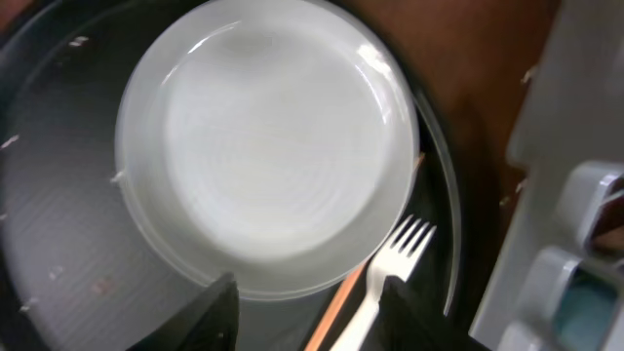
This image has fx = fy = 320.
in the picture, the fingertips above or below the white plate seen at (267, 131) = below
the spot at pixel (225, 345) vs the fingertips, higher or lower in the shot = lower
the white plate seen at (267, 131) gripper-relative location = left by 1.1 inches, then up by 0.4 inches, then forward by 5.2 inches
